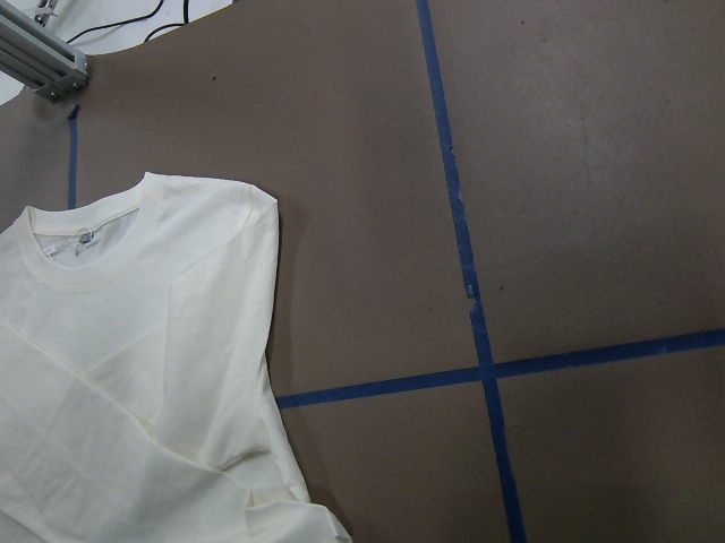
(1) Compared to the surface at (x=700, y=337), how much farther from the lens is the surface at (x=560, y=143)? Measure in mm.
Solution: 58 mm
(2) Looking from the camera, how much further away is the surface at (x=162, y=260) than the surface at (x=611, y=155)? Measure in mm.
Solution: 125 mm
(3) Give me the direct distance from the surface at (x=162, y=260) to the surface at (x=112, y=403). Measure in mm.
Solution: 137 mm
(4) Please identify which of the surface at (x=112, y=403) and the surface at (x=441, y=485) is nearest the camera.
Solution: the surface at (x=441, y=485)
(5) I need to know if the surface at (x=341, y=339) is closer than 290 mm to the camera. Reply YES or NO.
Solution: NO
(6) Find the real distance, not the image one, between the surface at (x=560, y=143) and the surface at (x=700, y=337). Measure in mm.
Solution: 162 mm
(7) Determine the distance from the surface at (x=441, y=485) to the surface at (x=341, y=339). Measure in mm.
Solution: 128 mm
